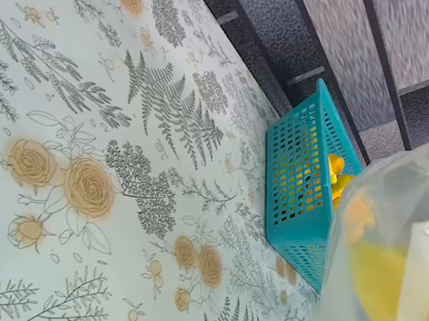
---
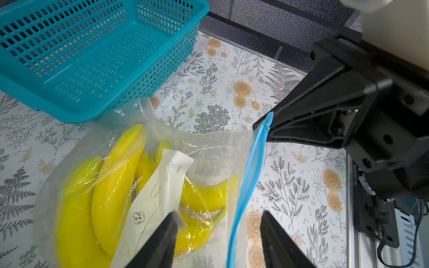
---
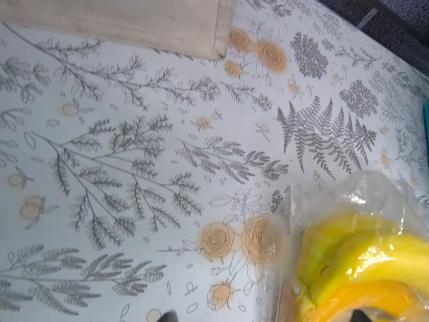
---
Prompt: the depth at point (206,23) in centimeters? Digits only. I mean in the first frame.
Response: 53.7

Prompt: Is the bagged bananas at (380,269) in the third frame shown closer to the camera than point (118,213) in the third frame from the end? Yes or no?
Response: yes

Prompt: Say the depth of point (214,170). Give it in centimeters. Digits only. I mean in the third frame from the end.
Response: 44.7

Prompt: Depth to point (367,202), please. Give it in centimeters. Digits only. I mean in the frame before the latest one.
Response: 28.3

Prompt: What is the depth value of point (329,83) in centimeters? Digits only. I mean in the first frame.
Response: 69.3

